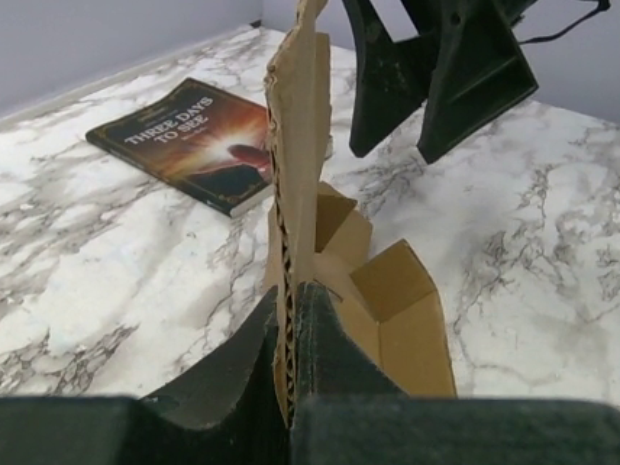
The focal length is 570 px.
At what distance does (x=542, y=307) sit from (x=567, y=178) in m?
0.203

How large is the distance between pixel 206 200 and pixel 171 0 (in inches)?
16.35

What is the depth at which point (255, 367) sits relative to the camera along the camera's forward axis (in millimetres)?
90

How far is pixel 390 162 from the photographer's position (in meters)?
0.571

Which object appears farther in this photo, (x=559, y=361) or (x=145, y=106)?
(x=145, y=106)

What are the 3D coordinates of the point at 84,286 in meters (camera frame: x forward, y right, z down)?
(0.415, -0.163, 0.039)

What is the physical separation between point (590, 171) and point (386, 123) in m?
0.273

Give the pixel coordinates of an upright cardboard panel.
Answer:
[303,148]

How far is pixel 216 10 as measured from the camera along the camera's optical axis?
854mm

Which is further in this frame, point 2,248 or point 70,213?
point 70,213

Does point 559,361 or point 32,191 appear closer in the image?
point 559,361

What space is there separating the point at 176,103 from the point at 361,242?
32.2 centimetres

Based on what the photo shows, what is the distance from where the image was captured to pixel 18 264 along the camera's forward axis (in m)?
0.431

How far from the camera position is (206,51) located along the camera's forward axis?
801mm

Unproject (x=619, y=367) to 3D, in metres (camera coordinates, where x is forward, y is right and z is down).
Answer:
(0.370, 0.205, 0.089)

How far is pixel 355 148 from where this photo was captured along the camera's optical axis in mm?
420

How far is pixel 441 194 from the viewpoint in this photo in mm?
527

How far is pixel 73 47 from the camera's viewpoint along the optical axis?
0.678 meters
